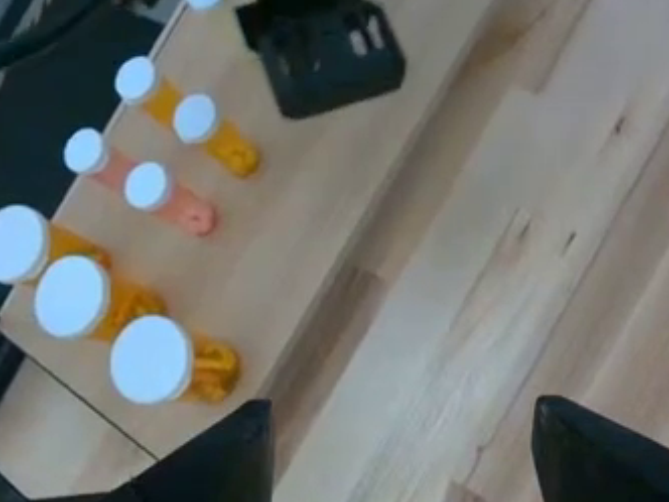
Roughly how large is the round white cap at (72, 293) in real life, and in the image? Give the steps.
Real size ≈ 4.5 cm
Endpoints: (72, 257), (72, 337)
Apparent size = 337 − 257 = 80 px
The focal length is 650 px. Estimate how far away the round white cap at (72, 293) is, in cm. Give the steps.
Distance from the camera = focal length × real size ÷ apparent size = 650 × 4.5 ÷ 80 = 36.6 cm
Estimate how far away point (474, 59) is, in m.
0.43
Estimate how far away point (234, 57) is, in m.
0.43
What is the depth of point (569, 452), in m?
0.09
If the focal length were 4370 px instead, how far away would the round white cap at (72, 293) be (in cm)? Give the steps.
Distance from the camera = focal length × real size ÷ apparent size = 4370 × 4.5 ÷ 80 = 245.8 cm
